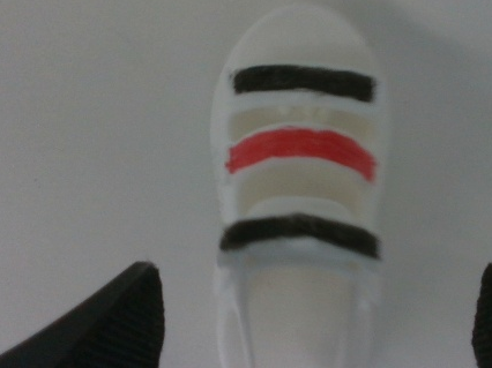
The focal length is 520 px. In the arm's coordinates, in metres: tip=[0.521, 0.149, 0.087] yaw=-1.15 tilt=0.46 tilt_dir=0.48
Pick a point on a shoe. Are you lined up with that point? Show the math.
Shoe: at (299, 112)
Going straight down, the gripper lands at: (318, 271)
Error right in the picture ≈ -0.007 m
Error up in the picture ≈ 0.051 m
Picture right, in the arm's axes = (cos(yaw), sin(yaw)) = (cos(-1.15), sin(-1.15)) = (0.408, -0.913)
Picture up, in the arm's axes = (-sin(yaw), cos(yaw)) = (0.913, 0.408)
Move = error right * picture right + error up * picture up = -0.007 * (0.408, -0.913) + 0.051 * (0.913, 0.408) = (0.044, 0.027) m
Target = tip + move = (0.521, 0.149) + (0.044, 0.027) = (0.565, 0.176) m
Distance to move = sqrt(0.044^2 + 0.027^2) = 0.052 m
Lined up (within 0.02 m)? 0.052 >= 0.02, so no
